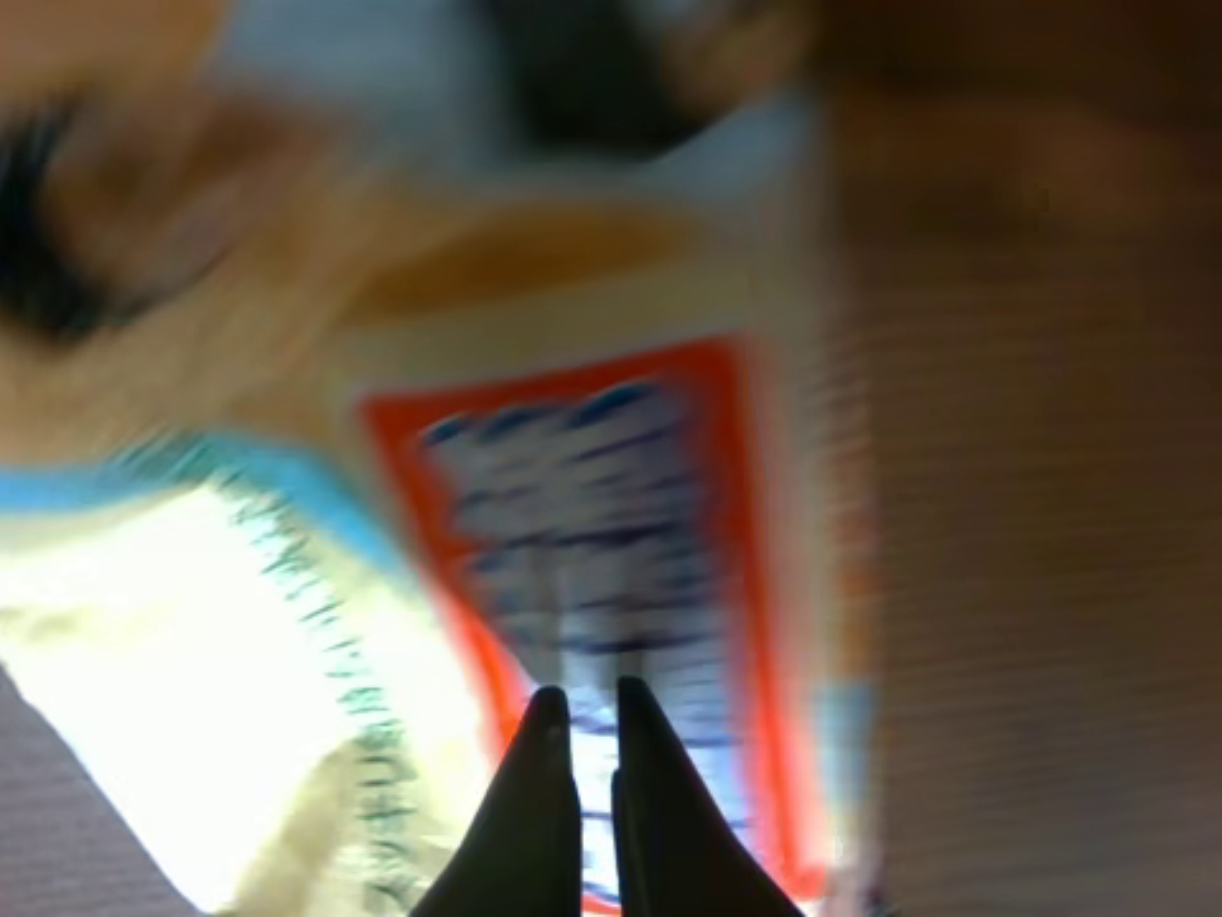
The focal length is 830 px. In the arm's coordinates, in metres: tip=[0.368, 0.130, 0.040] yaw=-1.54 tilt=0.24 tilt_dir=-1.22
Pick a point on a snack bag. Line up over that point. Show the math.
Snack bag: at (306, 393)
Spot straight below the gripper: (514, 585)
Offset right in the image ≈ -0.029 m
Offset up in the image ≈ 0.032 m
Image right, in the arm's axes = (cos(yaw), sin(yaw)) = (cos(-1.54), sin(-1.54)) = (0.031, -1.000)
Image up, in the arm's axes = (-sin(yaw), cos(yaw)) = (1.000, 0.031)
Move = offset right × image right + offset up × image up = -0.029 × (0.031, -1.000) + 0.032 × (1.000, 0.031) = (0.031, 0.030) m
New position = tip + move = (0.368, 0.130) + (0.031, 0.030) = (0.399, 0.160) m
Length of the move = √(0.031² + 0.030²) = 0.043 m
Lined up already (within 0.02 m)? 0.043 ≥ 0.02, so no
